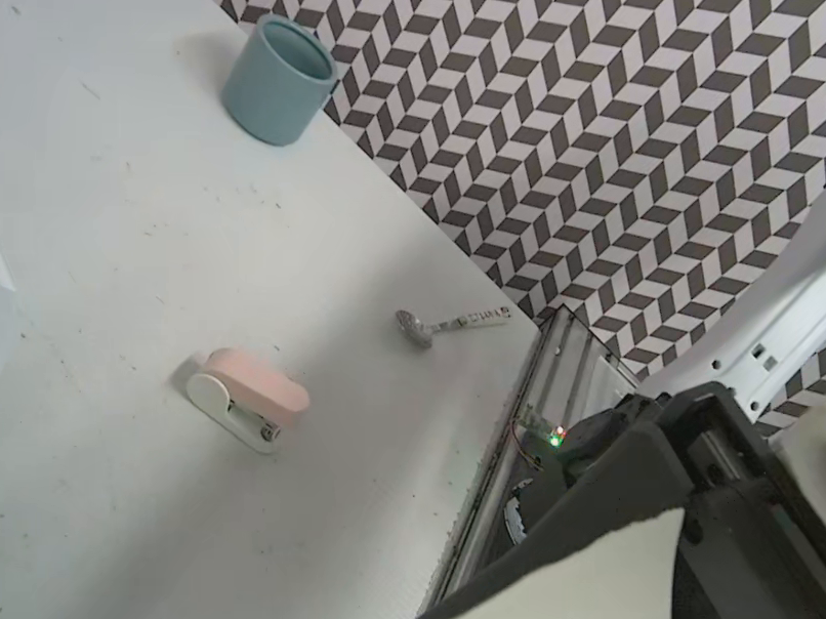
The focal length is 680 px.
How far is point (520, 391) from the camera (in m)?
0.64
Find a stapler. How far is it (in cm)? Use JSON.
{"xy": [252, 400], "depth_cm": 40.0}
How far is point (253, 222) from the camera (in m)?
0.53
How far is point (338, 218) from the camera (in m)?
0.61
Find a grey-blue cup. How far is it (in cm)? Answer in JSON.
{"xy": [279, 88], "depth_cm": 56.2}
